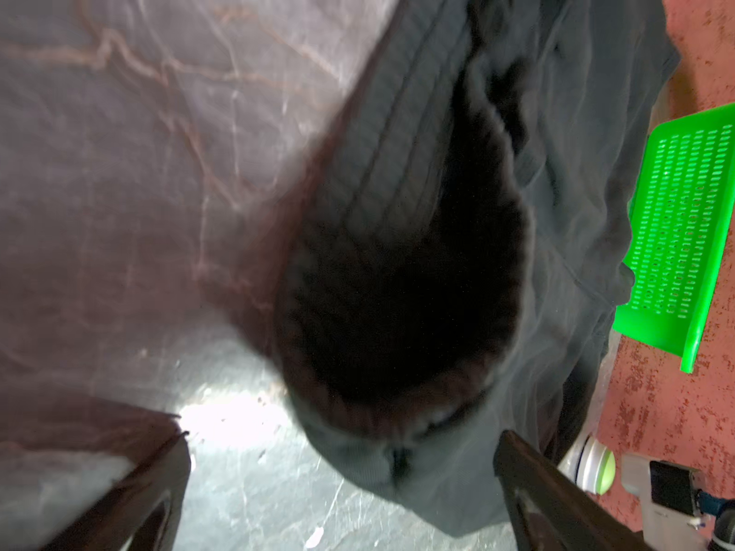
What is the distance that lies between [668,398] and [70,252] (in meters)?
0.897

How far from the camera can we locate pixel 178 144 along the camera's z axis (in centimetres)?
8.0

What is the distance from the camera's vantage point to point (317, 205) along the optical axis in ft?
0.366

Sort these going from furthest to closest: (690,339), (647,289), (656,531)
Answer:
(647,289), (690,339), (656,531)

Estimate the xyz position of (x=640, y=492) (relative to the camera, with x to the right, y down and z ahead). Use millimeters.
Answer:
(229, 172, 283)

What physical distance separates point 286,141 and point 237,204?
1.04 inches

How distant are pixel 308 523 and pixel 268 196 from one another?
0.132 m

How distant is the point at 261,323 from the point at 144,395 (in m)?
0.038

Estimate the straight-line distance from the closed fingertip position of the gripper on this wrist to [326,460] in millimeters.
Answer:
49

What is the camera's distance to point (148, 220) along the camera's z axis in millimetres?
78

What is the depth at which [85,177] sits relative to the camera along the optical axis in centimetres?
6.8

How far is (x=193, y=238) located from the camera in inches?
3.40

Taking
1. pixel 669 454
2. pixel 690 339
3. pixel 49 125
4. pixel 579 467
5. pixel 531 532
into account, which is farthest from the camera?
pixel 669 454

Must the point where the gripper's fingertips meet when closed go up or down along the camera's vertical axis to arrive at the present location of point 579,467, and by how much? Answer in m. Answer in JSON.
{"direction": "down", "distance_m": 0.253}

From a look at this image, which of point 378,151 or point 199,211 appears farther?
point 378,151

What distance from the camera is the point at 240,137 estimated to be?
0.300 ft

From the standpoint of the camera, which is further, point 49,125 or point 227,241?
point 227,241

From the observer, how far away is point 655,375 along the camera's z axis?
2.181ft

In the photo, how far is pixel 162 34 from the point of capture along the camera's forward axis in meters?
0.074

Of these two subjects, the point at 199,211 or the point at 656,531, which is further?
the point at 656,531

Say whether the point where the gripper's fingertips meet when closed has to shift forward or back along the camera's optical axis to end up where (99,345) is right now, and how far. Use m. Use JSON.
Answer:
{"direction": "back", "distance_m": 0.020}

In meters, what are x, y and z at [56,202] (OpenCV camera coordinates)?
(-0.071, -0.016, 0.065)

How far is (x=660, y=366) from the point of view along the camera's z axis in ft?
2.177

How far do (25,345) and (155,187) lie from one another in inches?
1.76

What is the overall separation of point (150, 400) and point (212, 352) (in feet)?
0.065

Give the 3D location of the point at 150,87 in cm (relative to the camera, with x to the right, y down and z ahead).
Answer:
(-5.5, -4.5, 7.4)

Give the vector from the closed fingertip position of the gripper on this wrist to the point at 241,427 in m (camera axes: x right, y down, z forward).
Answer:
(-0.036, 0.000, 0.012)
